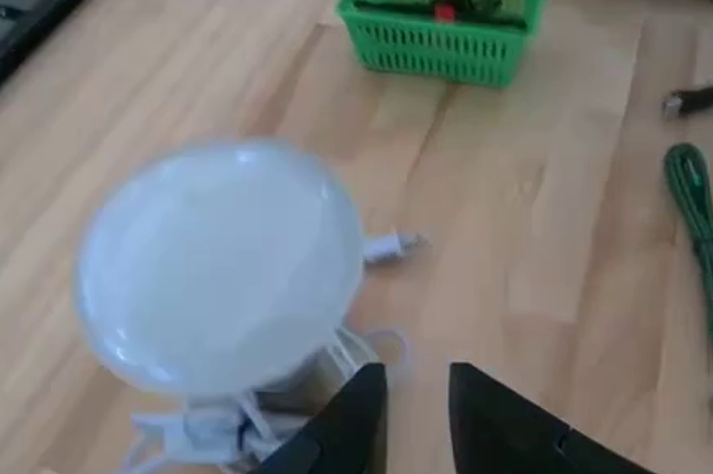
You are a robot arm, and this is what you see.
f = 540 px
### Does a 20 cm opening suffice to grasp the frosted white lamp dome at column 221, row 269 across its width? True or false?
true

